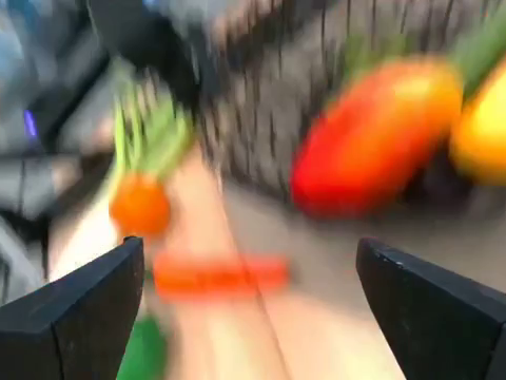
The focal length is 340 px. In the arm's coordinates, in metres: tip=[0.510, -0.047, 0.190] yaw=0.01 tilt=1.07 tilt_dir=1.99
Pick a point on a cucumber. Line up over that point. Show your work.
Cucumber: at (481, 48)
Spot straight below the gripper: (395, 340)
Offset right in the image ~ 0.114 m
Offset up in the image ~ 0.175 m
Image right, in the arm's axes = (cos(yaw), sin(yaw)) = (cos(0.01), sin(0.01)) = (1.000, 0.010)
Image up, in the arm's axes = (-sin(yaw), cos(yaw)) = (-0.010, 1.000)
Move = offset right * image right + offset up * image up = 0.114 * (1.000, 0.010) + 0.175 * (-0.010, 1.000) = (0.112, 0.176) m
Target = tip + move = (0.510, -0.047) + (0.112, 0.176) = (0.622, 0.129) m
Length of the move = sqrt(0.112**2 + 0.176**2) = 0.209 m
Lined up already (within 0.02 m)? 0.209 >= 0.02, so no
